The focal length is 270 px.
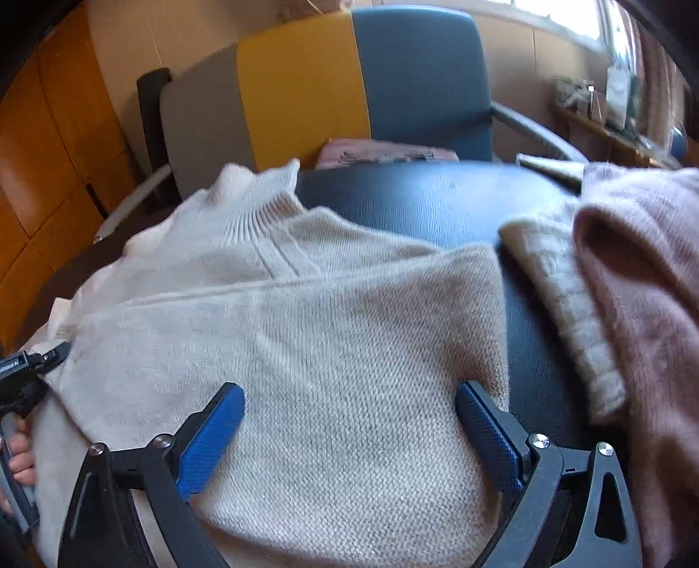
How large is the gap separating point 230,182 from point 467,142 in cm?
61.4

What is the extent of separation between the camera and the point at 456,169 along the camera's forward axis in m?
0.241

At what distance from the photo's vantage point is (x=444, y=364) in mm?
109

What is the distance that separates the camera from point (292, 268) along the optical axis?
0.168m

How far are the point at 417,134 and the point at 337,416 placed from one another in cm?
71.5

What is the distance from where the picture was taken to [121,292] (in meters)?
0.199

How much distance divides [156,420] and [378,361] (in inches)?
4.99

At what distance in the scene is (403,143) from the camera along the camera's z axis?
61.2 cm

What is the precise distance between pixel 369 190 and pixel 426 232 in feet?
0.262

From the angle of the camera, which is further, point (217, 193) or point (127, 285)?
point (217, 193)

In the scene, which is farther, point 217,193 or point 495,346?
point 217,193

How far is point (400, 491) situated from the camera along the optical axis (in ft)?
0.264

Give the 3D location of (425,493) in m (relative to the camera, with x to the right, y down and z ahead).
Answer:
(0.029, 0.068, 0.078)

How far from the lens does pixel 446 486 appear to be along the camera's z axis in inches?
3.06

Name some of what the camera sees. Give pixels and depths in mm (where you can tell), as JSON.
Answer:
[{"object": "pink knit garment", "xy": [634, 271]}, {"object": "dark blue padded seat", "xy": [437, 206], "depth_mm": 203}, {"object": "cream knit sweater", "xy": [332, 350], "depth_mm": 125}]

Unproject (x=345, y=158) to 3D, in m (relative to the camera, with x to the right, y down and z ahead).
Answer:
(-0.002, -0.362, 0.592)

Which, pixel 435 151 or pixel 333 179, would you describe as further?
pixel 435 151

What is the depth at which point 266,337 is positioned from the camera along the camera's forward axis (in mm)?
136
